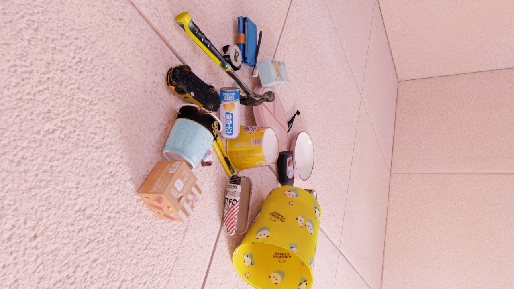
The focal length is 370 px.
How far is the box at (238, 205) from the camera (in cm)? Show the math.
Endpoints: (237, 175), (232, 235)
True span: about 16.7 cm
Span in pixels = sqrt((237 - 232)^2 + (235 - 175)^2) = 60 px
Depth = focal length * true span / span in pixels = 370 * 16.7 / 60 = 103.0 cm
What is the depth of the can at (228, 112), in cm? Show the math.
Endpoints: (230, 86), (229, 138)
True span: about 13.9 cm
Span in pixels = sqrt((230 - 229)^2 + (138 - 86)^2) = 52 px
Depth = focal length * true span / span in pixels = 370 * 13.9 / 52 = 98.9 cm
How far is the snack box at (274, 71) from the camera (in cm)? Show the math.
Endpoints: (268, 59), (276, 86)
True span: about 9.4 cm
Span in pixels = sqrt((276 - 268)^2 + (86 - 59)^2) = 28 px
Depth = focal length * true span / span in pixels = 370 * 9.4 / 28 = 124.2 cm
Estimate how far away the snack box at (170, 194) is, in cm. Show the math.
Endpoints: (187, 165), (154, 213)
True span: about 12.6 cm
Span in pixels = sqrt((187 - 154)^2 + (213 - 165)^2) = 58 px
Depth = focal length * true span / span in pixels = 370 * 12.6 / 58 = 80.4 cm
